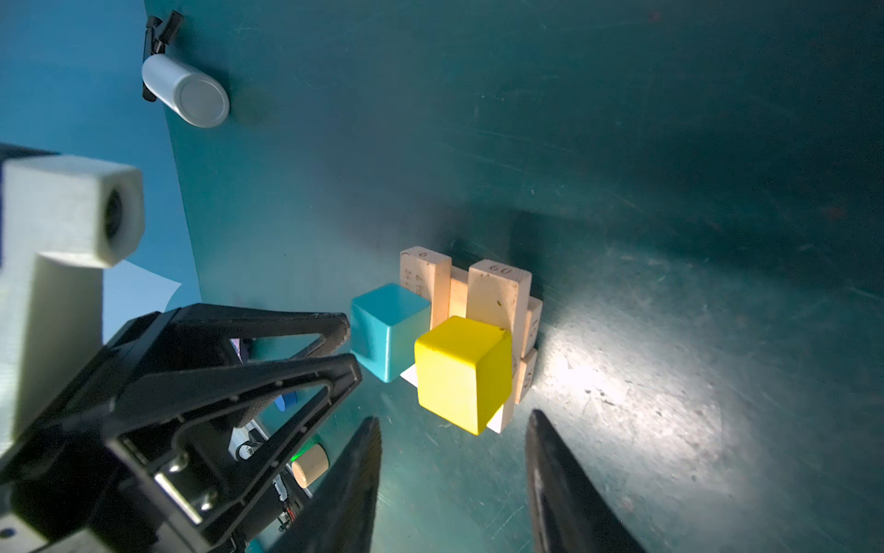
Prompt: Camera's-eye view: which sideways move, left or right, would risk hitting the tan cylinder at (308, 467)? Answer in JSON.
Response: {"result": "left"}

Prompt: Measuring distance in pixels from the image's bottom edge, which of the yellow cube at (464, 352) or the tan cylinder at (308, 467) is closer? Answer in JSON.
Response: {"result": "the tan cylinder"}

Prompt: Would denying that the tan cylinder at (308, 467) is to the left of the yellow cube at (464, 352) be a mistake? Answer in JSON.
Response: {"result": "yes"}

